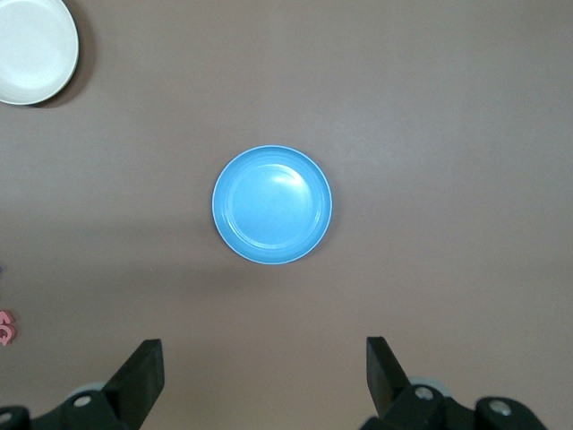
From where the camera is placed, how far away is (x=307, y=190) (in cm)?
58.4

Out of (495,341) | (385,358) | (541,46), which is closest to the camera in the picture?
(385,358)

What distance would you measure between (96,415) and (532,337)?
0.73 metres

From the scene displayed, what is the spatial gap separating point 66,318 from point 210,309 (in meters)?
0.27

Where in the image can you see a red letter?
(4, 328)

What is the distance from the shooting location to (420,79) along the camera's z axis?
1.869 ft

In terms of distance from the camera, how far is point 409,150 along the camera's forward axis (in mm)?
583

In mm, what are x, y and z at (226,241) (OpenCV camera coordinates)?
(-104, 42, 580)

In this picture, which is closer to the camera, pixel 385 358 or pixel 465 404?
pixel 385 358

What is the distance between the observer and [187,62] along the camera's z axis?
0.57 m

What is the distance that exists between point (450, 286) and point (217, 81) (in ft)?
1.75

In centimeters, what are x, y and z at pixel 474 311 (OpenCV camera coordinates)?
(33.2, 16.9, 61.2)

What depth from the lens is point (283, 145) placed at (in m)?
0.58

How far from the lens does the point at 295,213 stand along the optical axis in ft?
1.93

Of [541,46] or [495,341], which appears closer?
[541,46]

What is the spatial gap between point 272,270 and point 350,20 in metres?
0.44

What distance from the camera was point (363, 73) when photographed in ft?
1.87

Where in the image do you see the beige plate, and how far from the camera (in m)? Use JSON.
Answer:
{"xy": [36, 50], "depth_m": 0.569}

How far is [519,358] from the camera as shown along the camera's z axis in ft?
2.04
